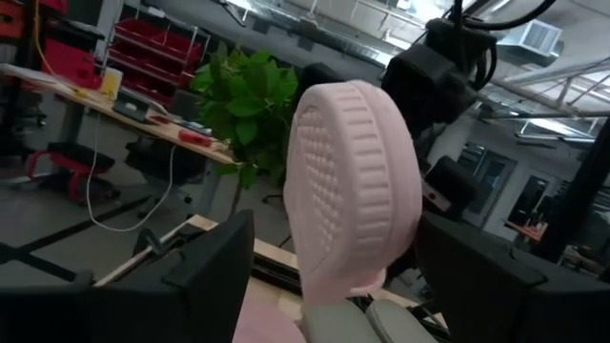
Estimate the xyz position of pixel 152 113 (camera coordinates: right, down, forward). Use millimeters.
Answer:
(-1047, -410, 2075)

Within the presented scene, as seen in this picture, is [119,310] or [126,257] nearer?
[119,310]

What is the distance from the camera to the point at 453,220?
24.0cm

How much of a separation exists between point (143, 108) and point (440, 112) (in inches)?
83.37

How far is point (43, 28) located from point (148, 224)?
1583 millimetres

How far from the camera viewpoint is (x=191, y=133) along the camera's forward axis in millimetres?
2027

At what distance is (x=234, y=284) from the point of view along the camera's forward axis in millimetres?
86

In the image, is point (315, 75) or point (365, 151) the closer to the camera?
point (365, 151)

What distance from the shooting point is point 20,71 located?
6.712 feet

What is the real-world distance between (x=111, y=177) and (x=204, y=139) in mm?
1364

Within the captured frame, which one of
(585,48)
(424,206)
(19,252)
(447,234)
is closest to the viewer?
(447,234)

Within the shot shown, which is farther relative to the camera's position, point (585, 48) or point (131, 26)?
point (131, 26)

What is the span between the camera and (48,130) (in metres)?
2.890

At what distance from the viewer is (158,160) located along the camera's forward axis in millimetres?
2352

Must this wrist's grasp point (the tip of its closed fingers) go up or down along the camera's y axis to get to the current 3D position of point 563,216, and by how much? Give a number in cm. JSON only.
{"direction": "down", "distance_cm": 6.8}

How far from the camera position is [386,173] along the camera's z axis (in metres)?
0.092

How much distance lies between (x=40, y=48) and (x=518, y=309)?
3017mm

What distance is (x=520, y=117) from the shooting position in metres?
4.717

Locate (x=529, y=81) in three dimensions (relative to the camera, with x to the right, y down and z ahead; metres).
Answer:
(3.068, -1.285, 4.217)

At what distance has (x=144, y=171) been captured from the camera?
2408 millimetres

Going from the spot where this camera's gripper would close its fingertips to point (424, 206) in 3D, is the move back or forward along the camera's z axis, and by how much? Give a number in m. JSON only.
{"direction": "forward", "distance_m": 0.144}

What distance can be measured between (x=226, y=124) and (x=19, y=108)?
3009 millimetres

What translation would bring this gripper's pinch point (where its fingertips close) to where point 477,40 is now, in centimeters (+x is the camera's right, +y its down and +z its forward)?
(13.7, -13.5, 15.5)

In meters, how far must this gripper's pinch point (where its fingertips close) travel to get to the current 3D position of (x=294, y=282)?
0.635

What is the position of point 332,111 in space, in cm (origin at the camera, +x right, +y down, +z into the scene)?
(0.8, -2.1, 10.2)

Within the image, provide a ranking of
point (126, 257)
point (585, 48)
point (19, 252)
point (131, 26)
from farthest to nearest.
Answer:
point (131, 26) > point (585, 48) > point (126, 257) > point (19, 252)

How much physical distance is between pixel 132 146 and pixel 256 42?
315.2 cm
